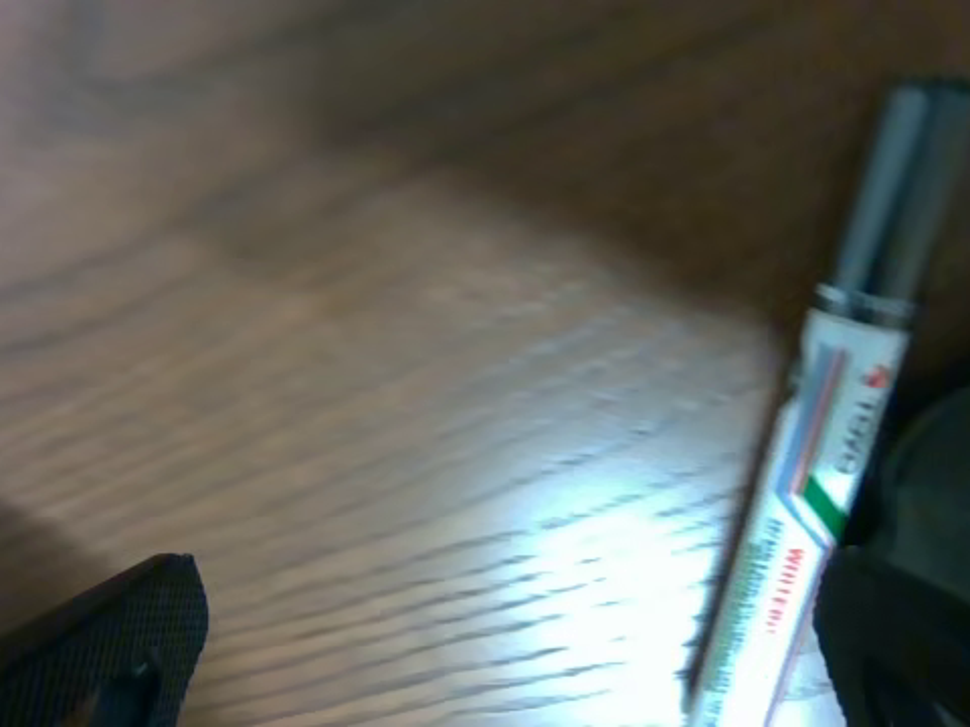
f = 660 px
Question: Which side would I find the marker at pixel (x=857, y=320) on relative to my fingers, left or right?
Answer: right

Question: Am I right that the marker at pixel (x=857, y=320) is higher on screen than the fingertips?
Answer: yes

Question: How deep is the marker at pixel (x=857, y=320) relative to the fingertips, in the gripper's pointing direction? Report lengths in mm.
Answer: 28

